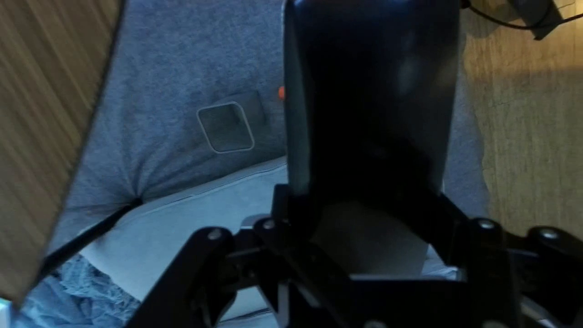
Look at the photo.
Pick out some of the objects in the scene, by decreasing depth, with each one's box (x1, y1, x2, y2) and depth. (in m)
wooden board: [462, 10, 583, 238]; 1.159 m
light gray pillow: [81, 157, 287, 319]; 0.726 m
gray cushion: [82, 157, 427, 319]; 0.725 m
wooden board: [0, 0, 119, 304]; 0.173 m
black plastic part: [284, 0, 459, 205]; 0.112 m

